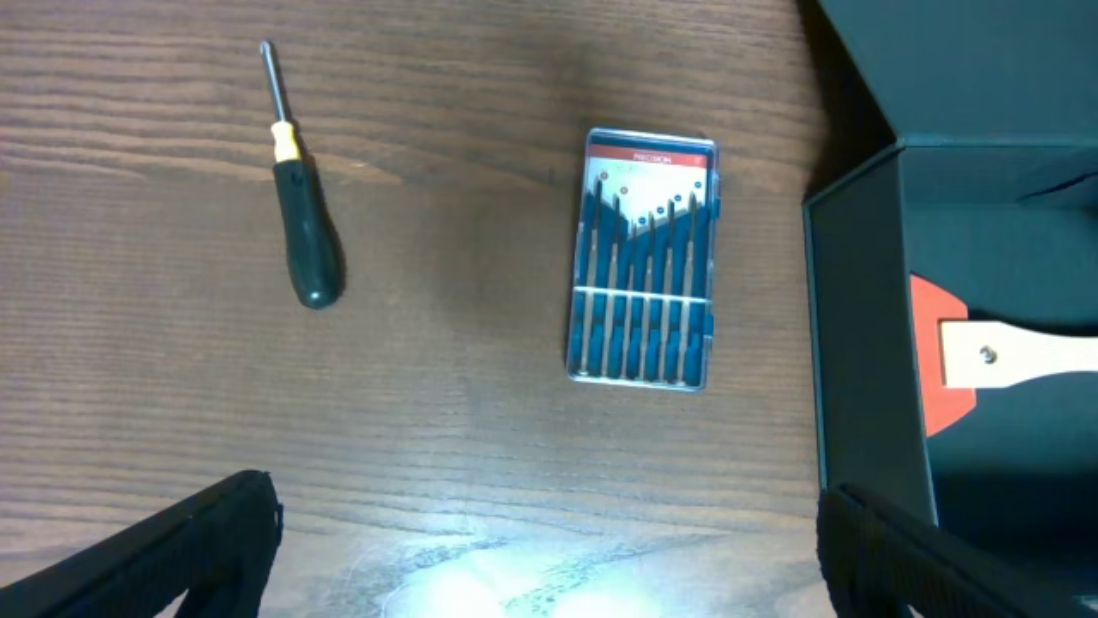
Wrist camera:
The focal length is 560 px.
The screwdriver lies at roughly 27cm from the camera.
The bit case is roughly 7cm across.
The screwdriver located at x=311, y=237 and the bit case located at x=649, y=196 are 17cm apart.
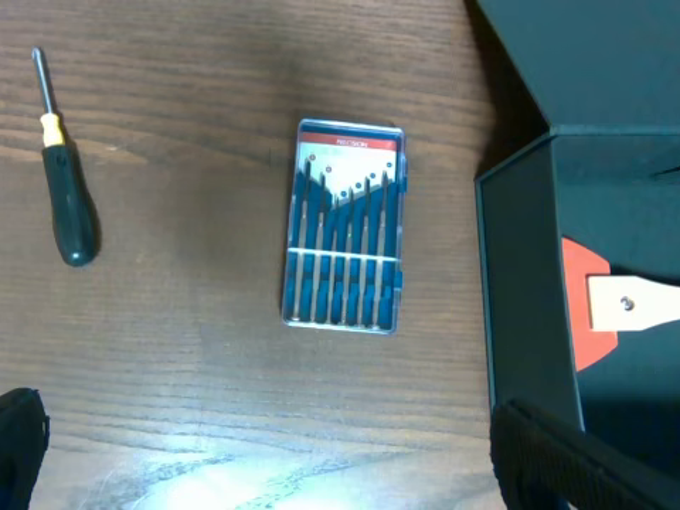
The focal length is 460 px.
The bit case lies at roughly 30cm from the camera.
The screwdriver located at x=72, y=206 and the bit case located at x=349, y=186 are 17cm apart.
